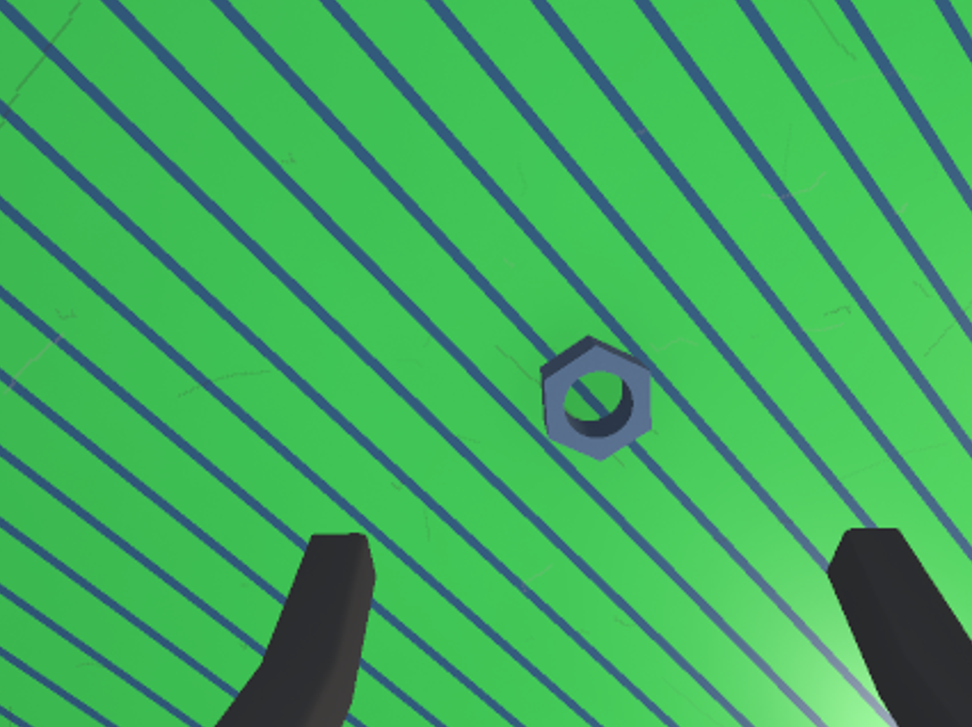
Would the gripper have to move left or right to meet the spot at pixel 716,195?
right
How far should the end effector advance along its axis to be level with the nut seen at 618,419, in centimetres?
5.3 centimetres
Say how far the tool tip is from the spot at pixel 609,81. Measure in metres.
0.107 metres
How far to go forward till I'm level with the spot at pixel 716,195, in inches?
3.2 inches
